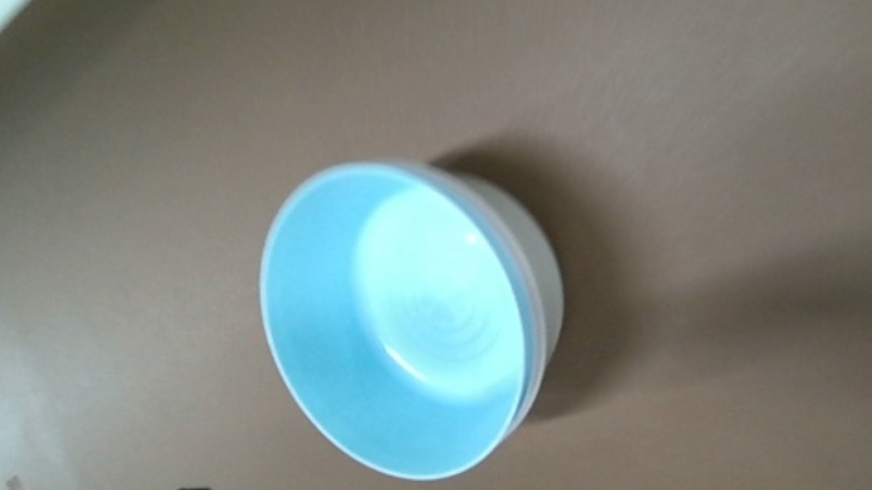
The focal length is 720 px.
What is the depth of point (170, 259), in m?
0.407
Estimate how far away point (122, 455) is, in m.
0.475
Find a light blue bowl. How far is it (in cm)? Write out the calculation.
Pixel: (411, 309)
Edges: (261, 270), (543, 364)
Apparent span = sqrt((543 - 261)^2 + (364 - 270)^2) = 297 px
Actual span: about 11.9 cm
Depth = focal length * actual span / apparent span = 720 * 11.9 / 297 = 28.8 cm
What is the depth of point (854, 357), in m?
0.238
